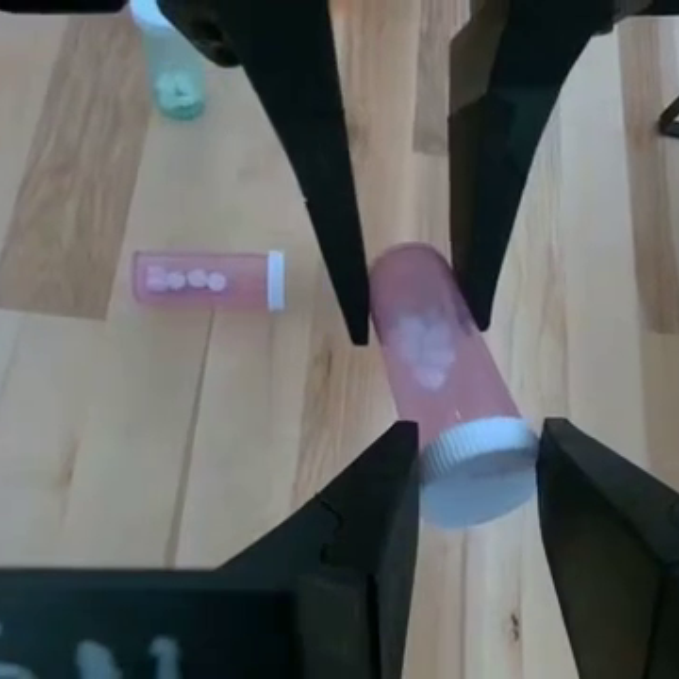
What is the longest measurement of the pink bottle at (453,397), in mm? 64 millimetres, roughly.
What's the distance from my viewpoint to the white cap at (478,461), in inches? Estimated at 4.1 inches.
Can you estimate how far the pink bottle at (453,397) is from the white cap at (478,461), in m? Just about 0.015 metres.
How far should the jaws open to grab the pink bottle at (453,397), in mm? I'd put it at 21 millimetres.
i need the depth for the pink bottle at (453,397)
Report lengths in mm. 114 millimetres, roughly.
